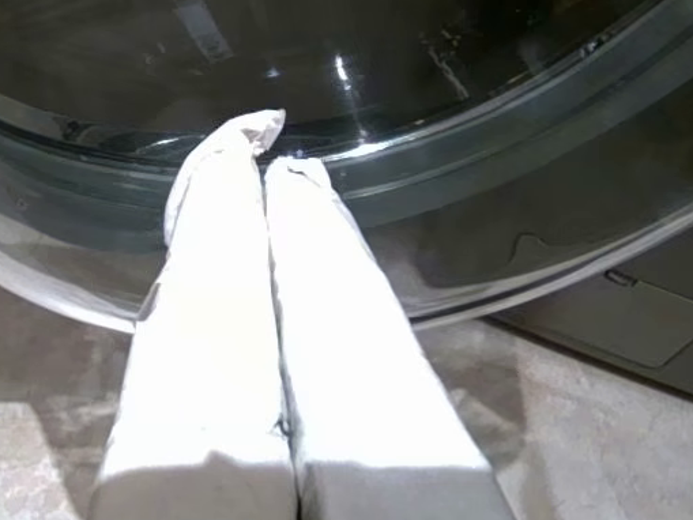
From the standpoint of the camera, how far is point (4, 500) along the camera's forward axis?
0.731 meters

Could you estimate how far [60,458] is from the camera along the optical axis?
29.87 inches

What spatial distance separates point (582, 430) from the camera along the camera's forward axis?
0.882 metres

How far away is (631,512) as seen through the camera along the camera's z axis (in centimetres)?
84.8

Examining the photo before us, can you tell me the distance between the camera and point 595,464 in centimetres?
86.6

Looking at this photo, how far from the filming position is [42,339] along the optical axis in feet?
2.673

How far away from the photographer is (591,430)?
0.884 m

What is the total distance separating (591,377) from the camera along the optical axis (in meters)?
0.914

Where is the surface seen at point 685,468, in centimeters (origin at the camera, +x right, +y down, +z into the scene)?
(30.1, 19.0, 88.2)

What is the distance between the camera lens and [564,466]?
0.859 meters
